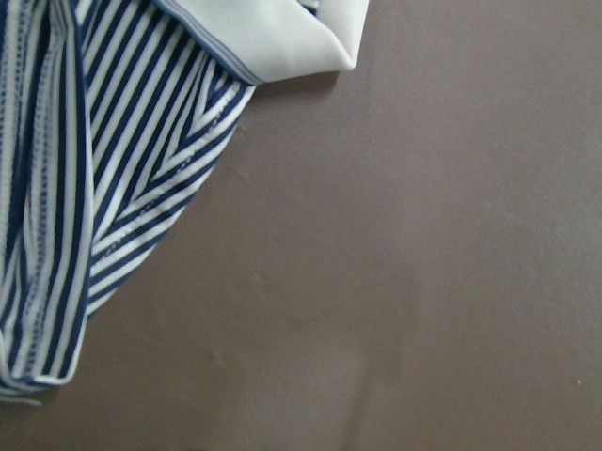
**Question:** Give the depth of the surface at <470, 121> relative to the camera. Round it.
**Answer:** 20cm

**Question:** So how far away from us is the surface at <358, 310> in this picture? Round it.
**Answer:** 19cm

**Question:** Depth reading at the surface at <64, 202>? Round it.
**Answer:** 16cm

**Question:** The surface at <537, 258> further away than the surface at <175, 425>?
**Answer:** yes

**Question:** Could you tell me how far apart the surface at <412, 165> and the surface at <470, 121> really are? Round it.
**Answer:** 4cm

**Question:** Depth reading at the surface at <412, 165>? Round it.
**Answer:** 20cm

